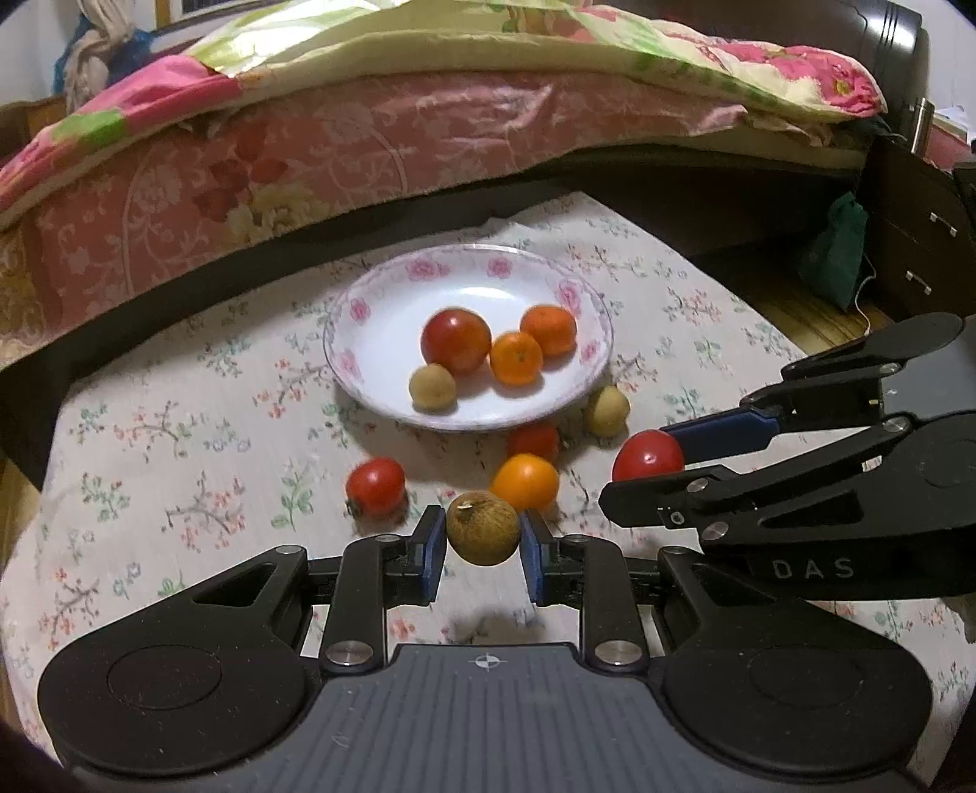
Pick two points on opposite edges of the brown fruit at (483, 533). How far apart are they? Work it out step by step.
Real span ≈ 2.5 cm
Edge pixels: (483, 491), (483, 566)
Span in pixels = 566 - 491 = 75 px
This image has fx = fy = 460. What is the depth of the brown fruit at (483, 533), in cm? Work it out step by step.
Distance from the camera = focal length * real span / span in pixels = 460 * 2.5 / 75 = 15.3 cm
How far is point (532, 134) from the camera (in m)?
0.371
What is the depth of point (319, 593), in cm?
9.2
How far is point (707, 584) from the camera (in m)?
0.083
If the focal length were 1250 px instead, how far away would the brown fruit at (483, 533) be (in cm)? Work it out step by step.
Distance from the camera = focal length * real span / span in pixels = 1250 * 2.5 / 75 = 41.7 cm
